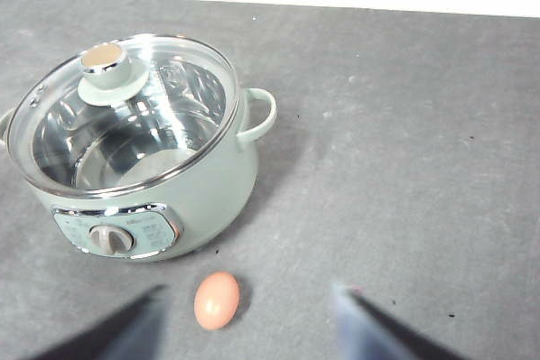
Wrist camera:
**whats the distance to the lid at (123, 116) from the gripper fingers
I need it in cm. Digits only.**
41.5

**Compute the lateral displacement of the egg at (218, 292) from the center of the fingertips. I need it in cm. Digits only. Positive means left.**
+3.8

**Robot, how far are your fingertips from the pot at (131, 140)? I need it in cm. Digits only.**
42.7

**How far in front of the tool tip does the egg at (218, 292) sit along the gripper's axis, ignoring sideways offset? I need it in cm. Digits only.**
22.3

